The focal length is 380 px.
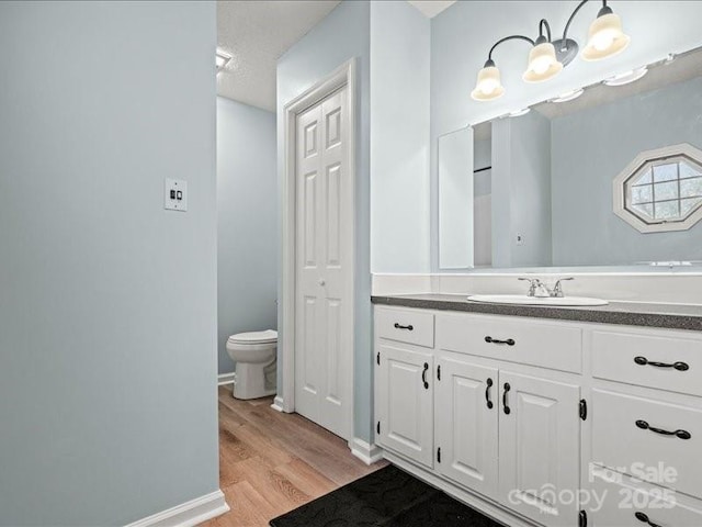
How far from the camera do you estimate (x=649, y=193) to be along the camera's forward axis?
1574 millimetres

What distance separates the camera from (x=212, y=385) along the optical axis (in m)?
1.60

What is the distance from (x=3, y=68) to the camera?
1180 mm

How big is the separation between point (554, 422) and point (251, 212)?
3.11 meters

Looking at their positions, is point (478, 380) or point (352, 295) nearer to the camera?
point (478, 380)

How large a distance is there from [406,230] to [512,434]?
3.99 feet

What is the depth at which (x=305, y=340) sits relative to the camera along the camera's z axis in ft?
8.68

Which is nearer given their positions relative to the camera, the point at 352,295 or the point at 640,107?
the point at 640,107

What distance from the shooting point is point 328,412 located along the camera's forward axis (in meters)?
2.41

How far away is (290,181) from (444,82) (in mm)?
1209

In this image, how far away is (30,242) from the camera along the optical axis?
122 centimetres

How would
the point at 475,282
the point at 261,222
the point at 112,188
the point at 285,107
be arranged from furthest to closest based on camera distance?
the point at 261,222 → the point at 285,107 → the point at 475,282 → the point at 112,188

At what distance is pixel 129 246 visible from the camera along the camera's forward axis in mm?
1401

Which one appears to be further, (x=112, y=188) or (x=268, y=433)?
(x=268, y=433)

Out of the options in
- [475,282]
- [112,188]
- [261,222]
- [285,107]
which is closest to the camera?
[112,188]

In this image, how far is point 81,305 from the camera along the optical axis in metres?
1.30

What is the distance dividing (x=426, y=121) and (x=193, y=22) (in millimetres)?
1390

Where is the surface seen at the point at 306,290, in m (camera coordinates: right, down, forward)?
(-0.31, 0.19, 2.65)

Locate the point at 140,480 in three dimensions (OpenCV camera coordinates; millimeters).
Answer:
(-780, 804, 1417)

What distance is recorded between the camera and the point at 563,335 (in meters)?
1.28

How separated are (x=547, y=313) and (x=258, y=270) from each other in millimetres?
2896

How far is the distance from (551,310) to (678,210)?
0.73 metres

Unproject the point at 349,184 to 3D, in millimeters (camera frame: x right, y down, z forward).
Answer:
(-9, -453, 2203)
